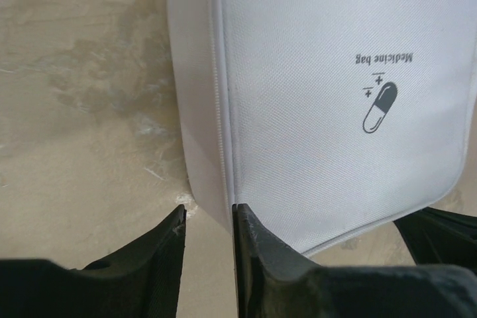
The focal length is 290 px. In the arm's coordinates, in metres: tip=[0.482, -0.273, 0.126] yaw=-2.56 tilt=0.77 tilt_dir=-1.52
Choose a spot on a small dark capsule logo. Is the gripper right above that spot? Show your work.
Small dark capsule logo: at (385, 97)
Where the gripper would land: (164, 170)
Offset right in the image ≈ 0.143 m
Offset up in the image ≈ 0.061 m
Image right, in the arm's axes = (cos(yaw), sin(yaw)) = (cos(-2.56), sin(-2.56)) = (-0.836, -0.549)
Image up, in the arm's axes = (-sin(yaw), cos(yaw)) = (0.549, -0.836)
Move = offset right · image right + offset up · image up = 0.143 · (-0.836, -0.549) + 0.061 · (0.549, -0.836) = (-0.086, -0.130) m
Target = tip + move = (0.482, -0.273) + (-0.086, -0.130) = (0.396, -0.403) m
Length of the move = √((-0.086)² + (-0.130)²) = 0.156 m
Lined up (within 0.02 m)? 0.156 ≥ 0.02, so no
